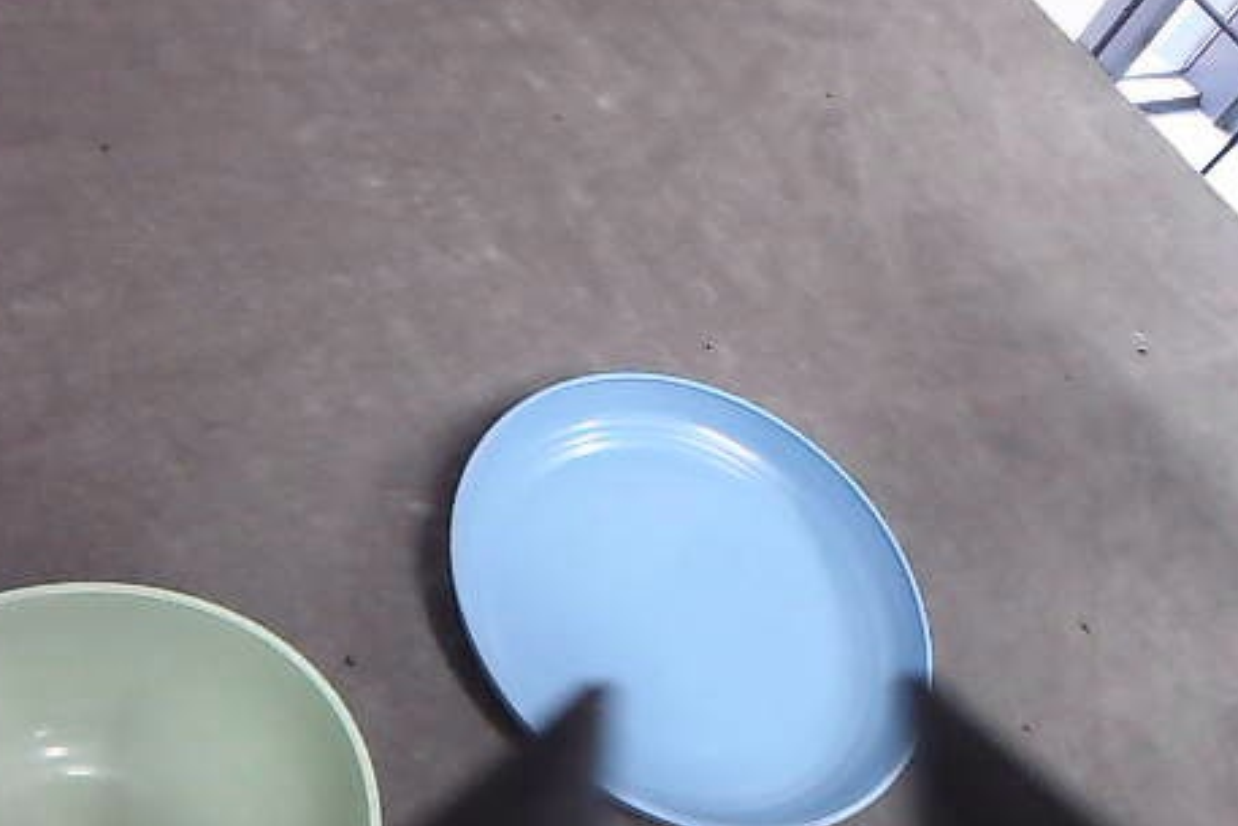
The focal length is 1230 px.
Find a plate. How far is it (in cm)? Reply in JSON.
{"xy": [686, 591], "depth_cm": 47.8}
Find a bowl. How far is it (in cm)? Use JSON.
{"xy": [104, 808], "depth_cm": 34.5}
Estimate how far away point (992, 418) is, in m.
0.662
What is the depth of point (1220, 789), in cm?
56.4
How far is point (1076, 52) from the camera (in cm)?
106.0
